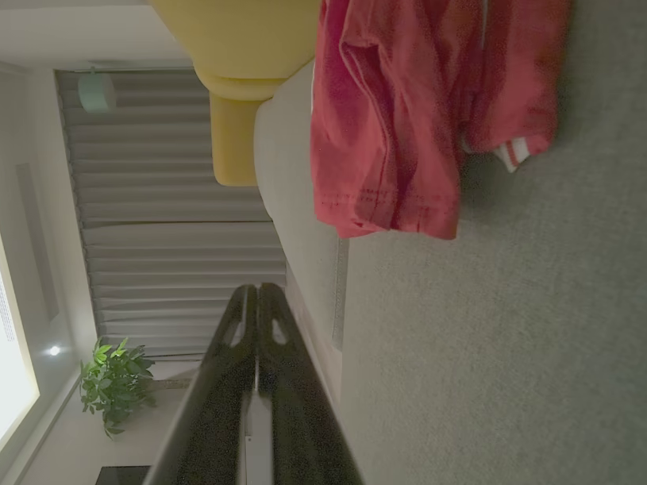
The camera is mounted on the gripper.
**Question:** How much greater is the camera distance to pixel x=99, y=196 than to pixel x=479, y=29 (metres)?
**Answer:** approximately 3.429 meters

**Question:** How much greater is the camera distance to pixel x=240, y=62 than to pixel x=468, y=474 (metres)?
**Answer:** approximately 0.905 meters

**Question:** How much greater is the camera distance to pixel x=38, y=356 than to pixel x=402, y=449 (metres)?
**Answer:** approximately 2.928 meters

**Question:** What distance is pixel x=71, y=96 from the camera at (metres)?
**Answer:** approximately 3.318 meters

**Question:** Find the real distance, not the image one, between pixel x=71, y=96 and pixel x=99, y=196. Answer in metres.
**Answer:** approximately 0.941 meters

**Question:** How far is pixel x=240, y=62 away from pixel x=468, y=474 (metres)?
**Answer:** approximately 1.150 meters

